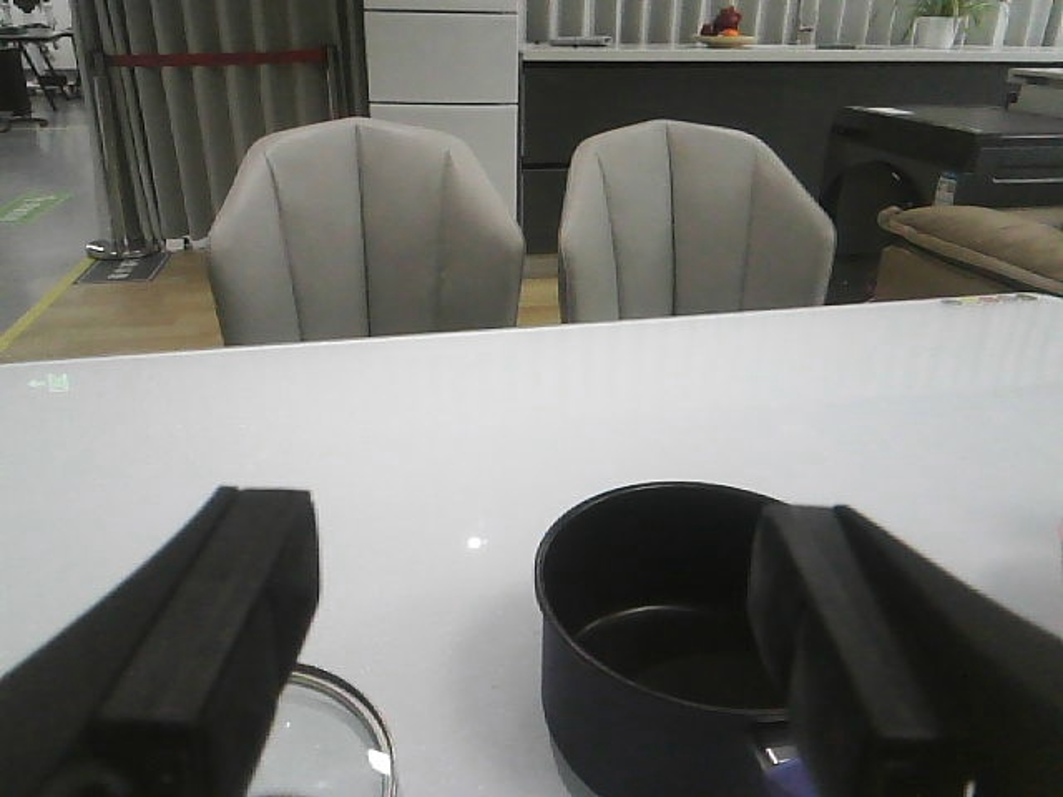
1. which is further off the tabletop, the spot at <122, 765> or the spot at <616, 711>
spot at <122, 765>
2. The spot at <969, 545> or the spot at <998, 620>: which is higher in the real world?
spot at <998, 620>
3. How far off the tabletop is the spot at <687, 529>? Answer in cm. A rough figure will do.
7
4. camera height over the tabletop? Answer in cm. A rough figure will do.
34
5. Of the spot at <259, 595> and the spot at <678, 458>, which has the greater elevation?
spot at <259, 595>
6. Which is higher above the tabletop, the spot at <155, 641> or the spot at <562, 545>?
spot at <155, 641>
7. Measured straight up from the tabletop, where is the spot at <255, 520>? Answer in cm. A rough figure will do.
27
